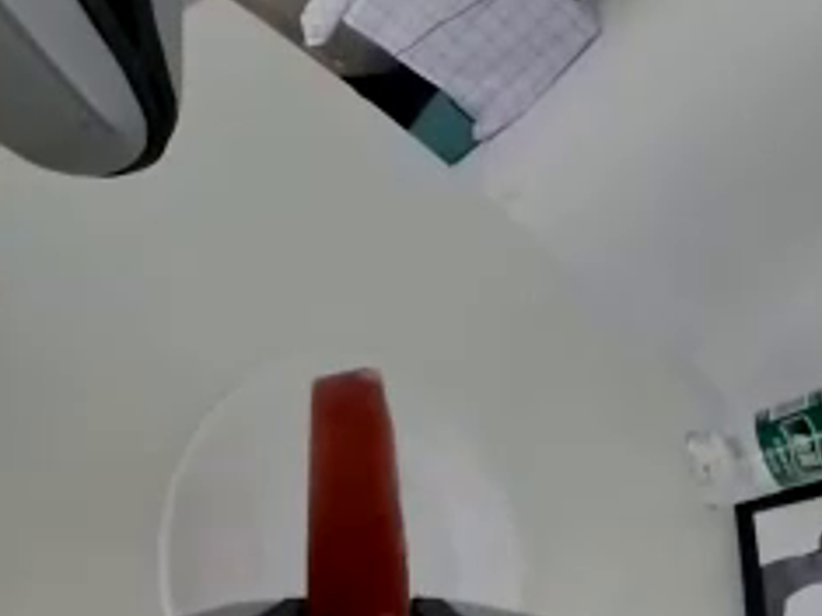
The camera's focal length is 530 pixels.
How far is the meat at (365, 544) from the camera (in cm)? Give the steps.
Actual span ≈ 2.0 cm
Edges: (309, 544), (404, 544)
Span in pixels = 404 - 309 = 95 px
Depth = focal length · actual span / span in pixels = 530 · 2.0 / 95 = 11.2 cm
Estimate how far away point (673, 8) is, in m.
1.005
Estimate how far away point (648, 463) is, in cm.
35.8
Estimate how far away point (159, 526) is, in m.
0.160
